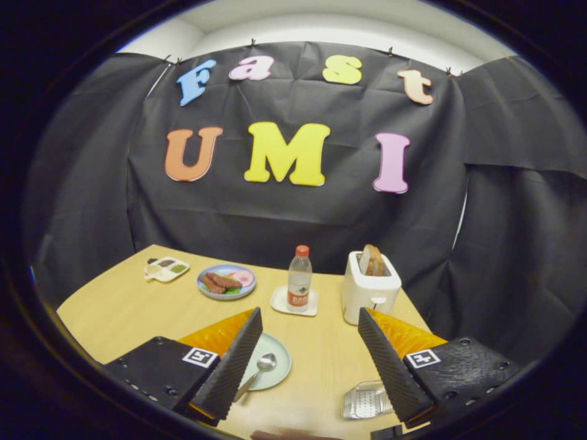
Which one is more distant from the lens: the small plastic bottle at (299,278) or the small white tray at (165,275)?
the small white tray
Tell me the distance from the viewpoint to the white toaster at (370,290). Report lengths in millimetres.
392 millimetres
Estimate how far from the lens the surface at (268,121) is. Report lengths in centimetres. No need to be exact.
78 centimetres
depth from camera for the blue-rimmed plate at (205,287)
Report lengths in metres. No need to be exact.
0.54 metres
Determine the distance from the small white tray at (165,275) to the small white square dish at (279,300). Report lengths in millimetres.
430 millimetres
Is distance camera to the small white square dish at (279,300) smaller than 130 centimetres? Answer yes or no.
yes
